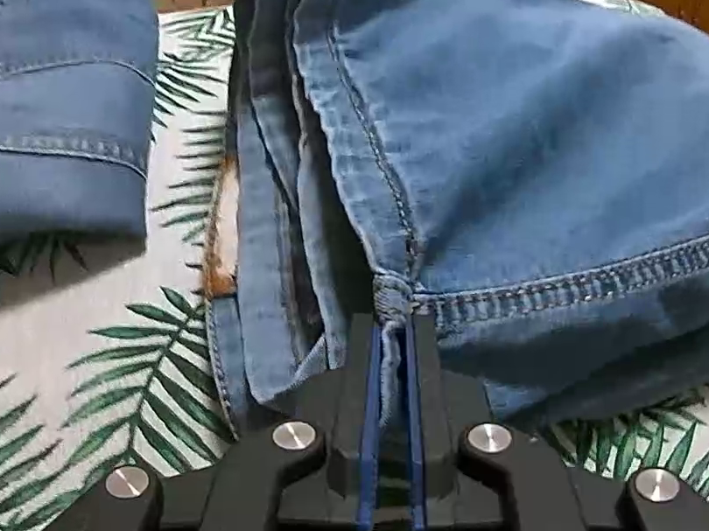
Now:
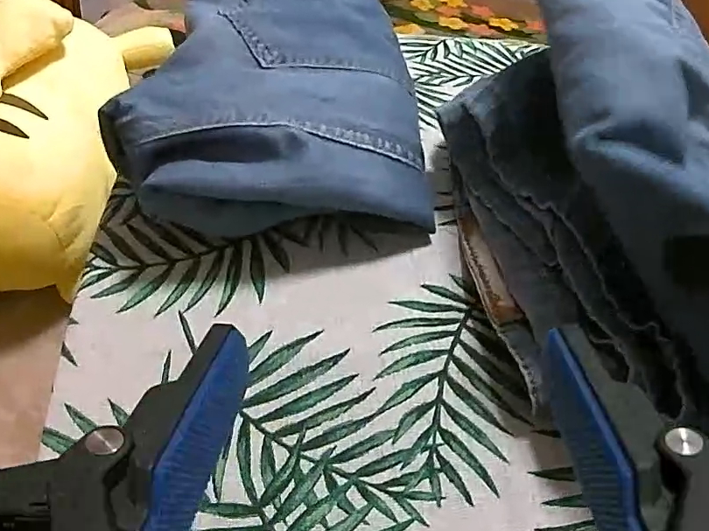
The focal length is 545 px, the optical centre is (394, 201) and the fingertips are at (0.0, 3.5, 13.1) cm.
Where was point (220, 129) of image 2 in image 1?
out of view
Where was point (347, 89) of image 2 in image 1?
[55, 89]
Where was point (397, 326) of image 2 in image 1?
[91, 361]
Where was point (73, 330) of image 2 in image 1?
out of view
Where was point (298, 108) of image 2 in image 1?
out of view
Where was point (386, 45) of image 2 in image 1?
[133, 29]
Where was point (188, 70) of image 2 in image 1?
out of view
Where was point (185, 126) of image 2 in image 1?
out of view
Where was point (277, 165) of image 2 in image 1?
out of view
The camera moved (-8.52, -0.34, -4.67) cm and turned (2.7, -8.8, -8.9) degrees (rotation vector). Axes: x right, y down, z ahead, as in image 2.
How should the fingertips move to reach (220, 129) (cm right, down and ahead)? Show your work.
Same point in image 1: out of view, so can't triangulate
Estimated depth: about 21.9 cm
Right of the camera: about -7.3 cm
Down from the camera: about -3.0 cm
Offset = (right, down, depth) - fingertips = (-7.3, -3.0, 21.9) - (0.0, 3.5, 13.1) = (-7.3, -6.5, 8.8) cm
Between the fingers? no
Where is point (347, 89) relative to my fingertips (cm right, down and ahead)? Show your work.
Same point in image 1: (55, 89)
Lens distortion: too large to triangulate
Estimated depth: about 28.0 cm
Right of the camera: about -2.5 cm
Down from the camera: about -5.9 cm
Offset = (right, down, depth) - fingertips = (-2.5, -5.9, 28.0) - (0.0, 3.5, 13.1) = (-2.5, -9.4, 14.9) cm
Between the fingers? no
